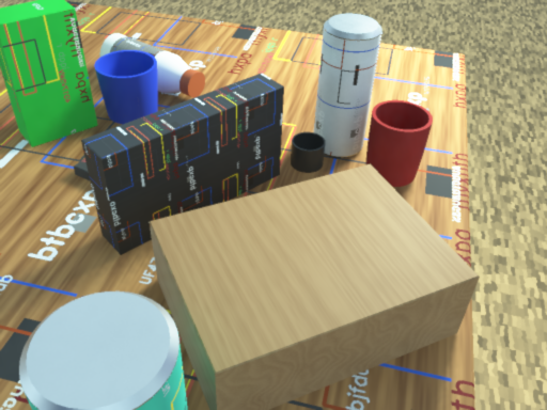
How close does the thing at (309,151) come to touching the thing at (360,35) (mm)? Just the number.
4
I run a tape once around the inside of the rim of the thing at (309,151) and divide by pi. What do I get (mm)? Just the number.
30
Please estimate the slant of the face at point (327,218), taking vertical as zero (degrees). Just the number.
90
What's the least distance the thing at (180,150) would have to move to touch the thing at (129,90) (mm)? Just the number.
128
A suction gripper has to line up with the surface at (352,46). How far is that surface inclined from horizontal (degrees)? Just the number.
90
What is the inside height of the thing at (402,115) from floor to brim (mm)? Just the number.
61
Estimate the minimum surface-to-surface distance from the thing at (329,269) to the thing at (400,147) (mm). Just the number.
56
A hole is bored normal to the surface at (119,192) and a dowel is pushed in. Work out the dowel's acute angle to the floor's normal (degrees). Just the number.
90
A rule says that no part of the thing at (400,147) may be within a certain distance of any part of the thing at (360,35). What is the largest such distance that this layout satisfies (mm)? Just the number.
11
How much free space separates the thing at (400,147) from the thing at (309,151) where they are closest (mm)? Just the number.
41
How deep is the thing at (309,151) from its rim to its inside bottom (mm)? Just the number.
20
